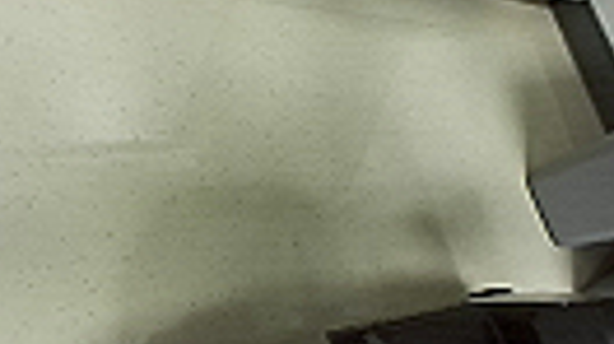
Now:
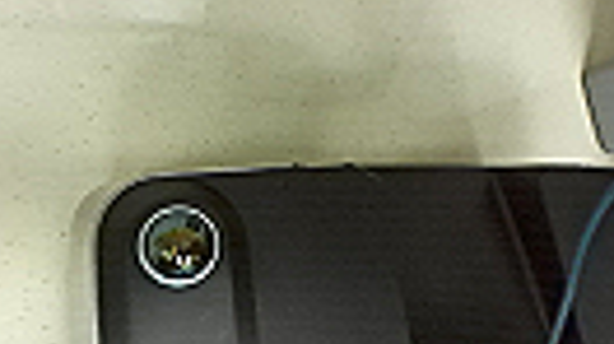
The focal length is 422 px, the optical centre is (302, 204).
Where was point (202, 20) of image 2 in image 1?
[196, 177]
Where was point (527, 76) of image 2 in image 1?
[483, 188]
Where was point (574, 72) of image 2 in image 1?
[519, 177]
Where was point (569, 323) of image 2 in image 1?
out of view
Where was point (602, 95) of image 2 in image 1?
[547, 196]
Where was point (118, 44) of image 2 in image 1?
[119, 211]
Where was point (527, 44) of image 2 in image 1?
[478, 160]
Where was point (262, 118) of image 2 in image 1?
[259, 263]
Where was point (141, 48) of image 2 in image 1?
[141, 212]
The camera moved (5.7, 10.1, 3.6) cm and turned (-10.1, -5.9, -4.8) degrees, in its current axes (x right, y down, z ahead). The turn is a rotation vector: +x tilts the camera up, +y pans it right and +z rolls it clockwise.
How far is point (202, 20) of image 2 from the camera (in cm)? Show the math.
In image 1: (196, 177)
Lens distortion: small
Corrected for the turn = (196, 177) rotated by (10.1, 5.9, 4.8) degrees = (245, 95)
Parallax in y = 95 − 20 = 75 px
Pixels from centre = 95 − 204 = -109 px
Depth = (focal length × move down − pixels from centre × move ahead) / parallax = (422 × 10.1 − (-109) × 3.6) / 75 = (4262.2 − (-392.4)) / 75 = 4654.6 / 75 = 62.1 cm
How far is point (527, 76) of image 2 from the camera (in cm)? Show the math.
In image 1: (483, 188)
Lens distortion: small
Corrected for the turn = (483, 188) rotated by (10.1, 5.9, 4.8) degrees = (545, 128)
Parallax in y = 128 − 76 = 52 px
Pixels from centre = 128 − 204 = -76 px
Depth = (focal length × move down − pixels from centre × move ahead) / parallax = (422 × 10.1 − (-76) × 3.6) / 52 = (4262.2 − (-273.6)) / 52 = 4535.8 / 52 = 87.2 cm
